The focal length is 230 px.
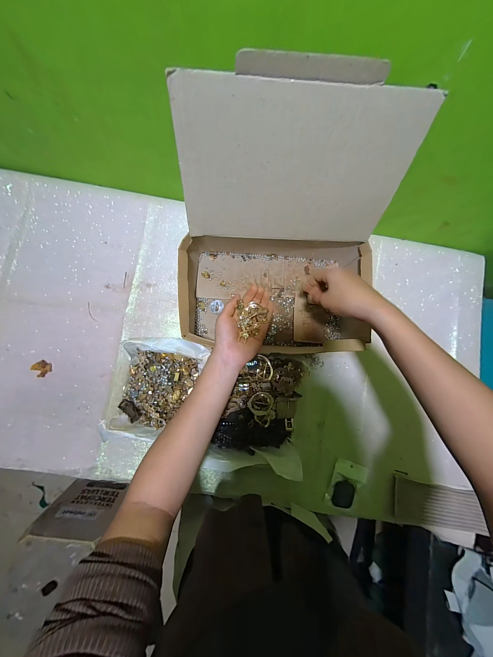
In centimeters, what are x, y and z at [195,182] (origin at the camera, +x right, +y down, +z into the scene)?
(-7.3, -21.1, 32.7)

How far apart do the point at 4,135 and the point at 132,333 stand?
1.375 feet

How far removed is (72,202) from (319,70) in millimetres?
517

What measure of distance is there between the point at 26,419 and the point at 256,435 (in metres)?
0.455

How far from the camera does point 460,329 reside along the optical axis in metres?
0.489

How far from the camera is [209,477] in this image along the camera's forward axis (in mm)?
451

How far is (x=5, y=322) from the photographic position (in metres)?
0.462

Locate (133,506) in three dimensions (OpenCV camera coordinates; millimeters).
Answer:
(-122, 193, 245)

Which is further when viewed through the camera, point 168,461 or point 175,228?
point 175,228

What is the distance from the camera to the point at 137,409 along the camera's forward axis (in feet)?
1.369

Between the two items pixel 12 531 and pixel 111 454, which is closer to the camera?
pixel 111 454

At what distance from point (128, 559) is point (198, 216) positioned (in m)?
0.418

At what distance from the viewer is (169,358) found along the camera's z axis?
1.409ft

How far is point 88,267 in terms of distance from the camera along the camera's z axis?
1.576ft

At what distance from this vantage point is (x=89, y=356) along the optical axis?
0.462 meters

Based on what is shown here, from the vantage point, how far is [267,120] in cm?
27.6

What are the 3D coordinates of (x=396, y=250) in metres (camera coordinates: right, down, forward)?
(0.338, -0.175, 0.509)

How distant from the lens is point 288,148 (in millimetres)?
298

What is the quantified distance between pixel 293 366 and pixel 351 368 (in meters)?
0.156

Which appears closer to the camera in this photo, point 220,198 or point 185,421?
point 185,421

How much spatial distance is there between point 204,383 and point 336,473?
13.73 inches

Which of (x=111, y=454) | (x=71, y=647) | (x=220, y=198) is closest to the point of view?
(x=71, y=647)

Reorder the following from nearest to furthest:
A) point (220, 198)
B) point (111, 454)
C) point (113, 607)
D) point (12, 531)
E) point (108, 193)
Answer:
point (113, 607)
point (220, 198)
point (111, 454)
point (108, 193)
point (12, 531)
